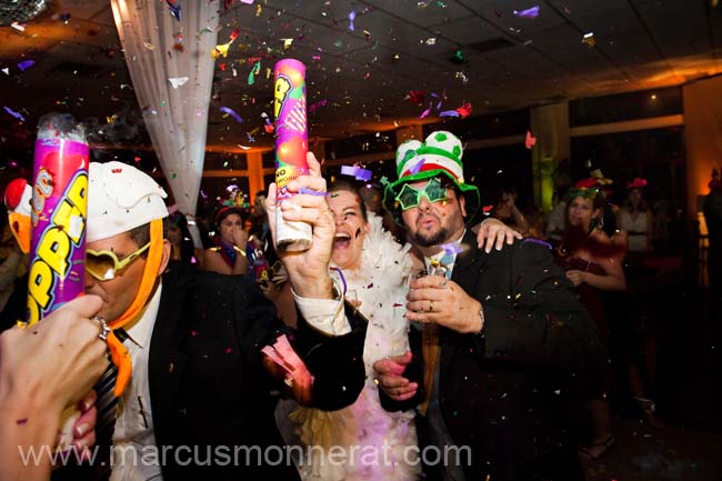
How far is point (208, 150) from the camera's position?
15141mm

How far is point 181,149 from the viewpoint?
15.1 feet

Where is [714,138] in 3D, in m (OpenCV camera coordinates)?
(7.06, -2.04, 9.26)

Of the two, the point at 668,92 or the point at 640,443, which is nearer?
the point at 640,443

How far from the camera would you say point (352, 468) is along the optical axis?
2.04 meters

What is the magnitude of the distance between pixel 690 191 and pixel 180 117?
9989 mm

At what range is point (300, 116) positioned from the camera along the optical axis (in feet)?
3.35

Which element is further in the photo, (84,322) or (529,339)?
(529,339)

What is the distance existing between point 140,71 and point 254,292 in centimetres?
342

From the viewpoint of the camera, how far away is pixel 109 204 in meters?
1.34

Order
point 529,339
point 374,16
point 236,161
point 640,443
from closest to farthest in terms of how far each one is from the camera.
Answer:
point 529,339 < point 640,443 < point 374,16 < point 236,161

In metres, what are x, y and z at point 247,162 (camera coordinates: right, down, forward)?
(-4.19, -2.86, 17.08)

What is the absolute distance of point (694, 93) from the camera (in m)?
9.48

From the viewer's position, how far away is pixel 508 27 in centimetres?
570

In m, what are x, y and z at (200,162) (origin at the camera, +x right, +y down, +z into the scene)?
(-1.65, -0.80, 4.77)

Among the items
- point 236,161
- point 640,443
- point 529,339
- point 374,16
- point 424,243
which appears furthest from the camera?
point 236,161

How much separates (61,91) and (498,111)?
9.51 m

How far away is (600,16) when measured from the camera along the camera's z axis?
17.8 ft

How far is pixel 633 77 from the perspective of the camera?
8.80 metres

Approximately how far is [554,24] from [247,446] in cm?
597

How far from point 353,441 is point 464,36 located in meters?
5.34

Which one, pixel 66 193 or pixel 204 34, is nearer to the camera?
pixel 66 193

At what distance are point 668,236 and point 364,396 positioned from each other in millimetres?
9485
